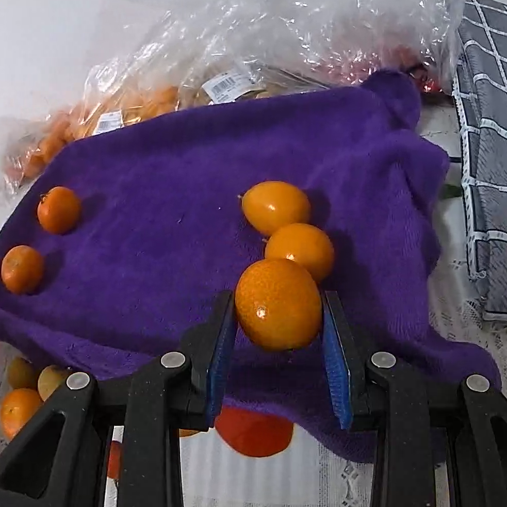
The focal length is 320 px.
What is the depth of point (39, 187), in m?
0.26
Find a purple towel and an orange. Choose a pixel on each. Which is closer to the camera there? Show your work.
Purple towel: at (164, 236), depth ≈ 20.6 cm
Orange: at (276, 295), depth ≈ 10.3 cm
Comparison: 10.3 < 20.6
Answer: orange
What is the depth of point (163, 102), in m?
0.32
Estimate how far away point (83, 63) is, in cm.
36.3
